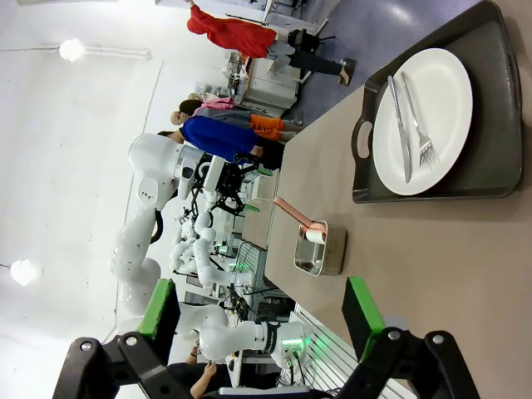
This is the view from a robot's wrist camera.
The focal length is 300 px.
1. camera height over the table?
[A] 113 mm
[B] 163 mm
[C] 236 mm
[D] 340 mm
[D]
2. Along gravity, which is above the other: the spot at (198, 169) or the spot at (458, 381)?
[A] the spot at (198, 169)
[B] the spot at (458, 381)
[A]
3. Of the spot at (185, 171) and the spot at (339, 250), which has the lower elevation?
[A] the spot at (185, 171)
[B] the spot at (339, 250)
[B]
